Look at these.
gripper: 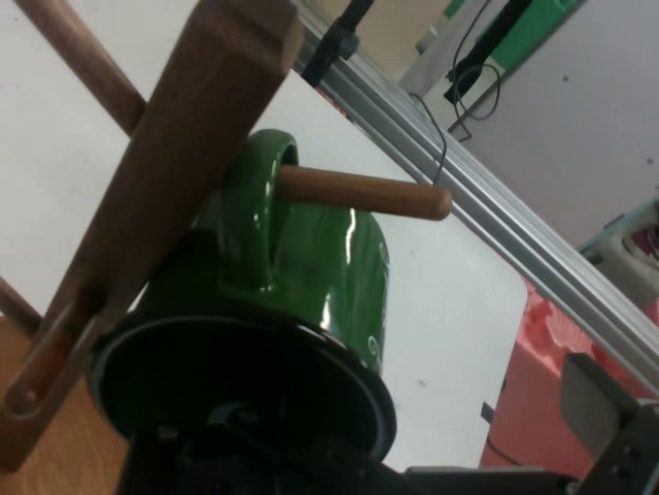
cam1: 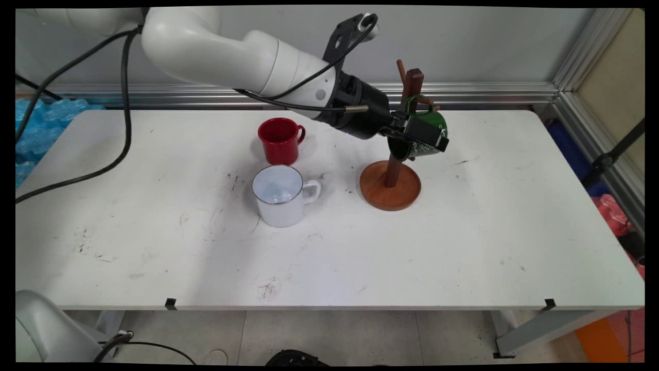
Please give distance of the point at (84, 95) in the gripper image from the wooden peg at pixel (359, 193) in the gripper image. 42.6 centimetres
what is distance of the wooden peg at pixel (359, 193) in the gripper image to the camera 16.0 centimetres
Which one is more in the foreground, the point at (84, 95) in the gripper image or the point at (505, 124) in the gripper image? the point at (84, 95) in the gripper image
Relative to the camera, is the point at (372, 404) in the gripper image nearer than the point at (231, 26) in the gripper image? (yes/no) no
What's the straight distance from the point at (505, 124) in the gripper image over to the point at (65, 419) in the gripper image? 88.0 centimetres
